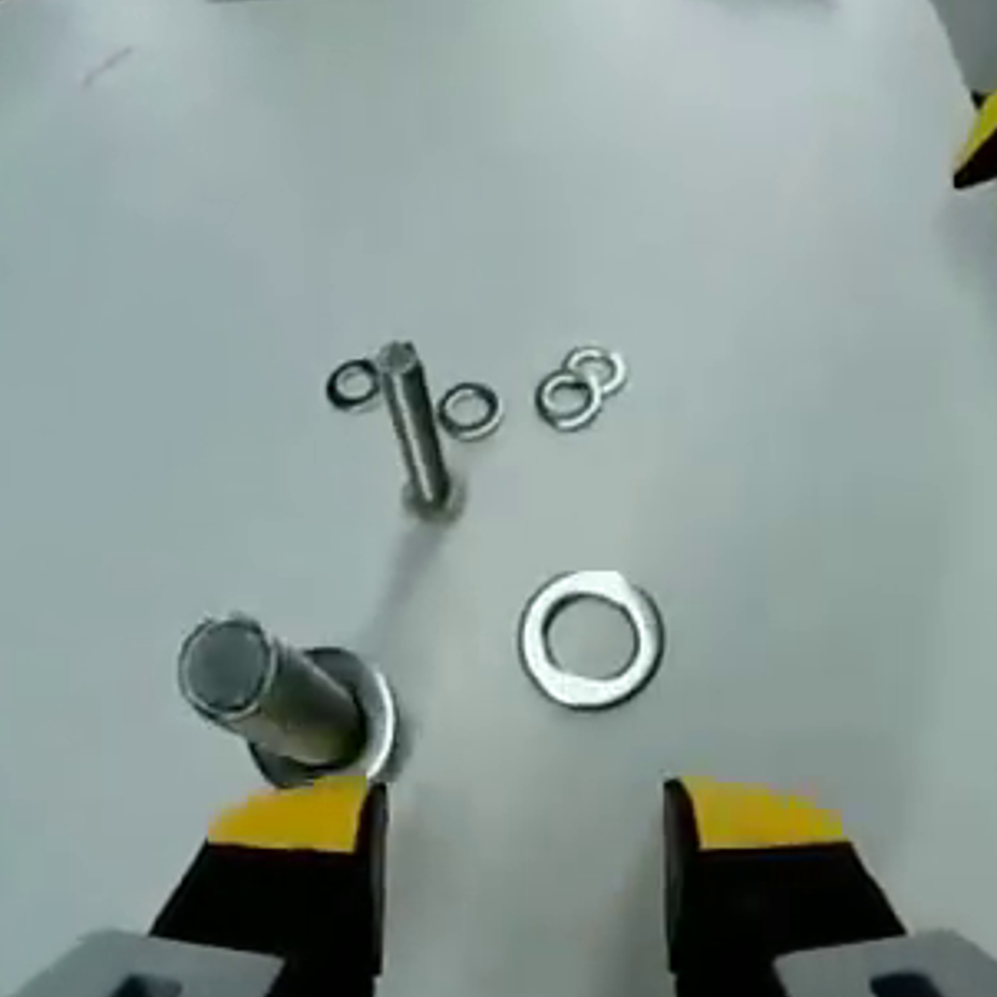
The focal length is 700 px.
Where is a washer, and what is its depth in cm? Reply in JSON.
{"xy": [585, 694], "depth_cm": 16.1}
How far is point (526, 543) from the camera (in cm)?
18.3
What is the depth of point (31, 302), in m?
0.248
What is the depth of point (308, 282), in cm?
23.7
